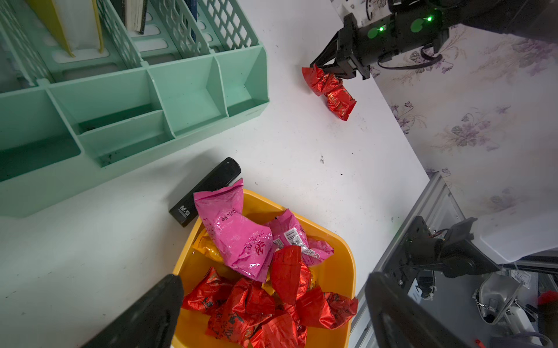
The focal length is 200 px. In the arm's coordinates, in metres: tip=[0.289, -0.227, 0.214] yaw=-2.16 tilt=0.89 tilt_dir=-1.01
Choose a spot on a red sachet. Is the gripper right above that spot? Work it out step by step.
Red sachet: at (318, 79)
Spot straight below the gripper: (213, 257)
Gap right in the picture: about 0.180 m
Gap up in the picture: about 0.315 m
Picture right, in the arm's axes = (cos(yaw), sin(yaw)) = (cos(-2.16), sin(-2.16)) = (-0.556, -0.831)
Picture up, in the arm's axes = (-sin(yaw), cos(yaw)) = (0.831, -0.556)
Move = gap right * picture right + gap up * picture up = 0.180 * (-0.556, -0.831) + 0.315 * (0.831, -0.556) = (0.162, -0.325) m
Target = tip + move = (0.289, -0.227) + (0.162, -0.325) = (0.451, -0.552) m
Distance to move = sqrt(0.162^2 + (-0.325)^2) = 0.363 m
Lined up (within 0.02 m)? 0.363 >= 0.02, so no
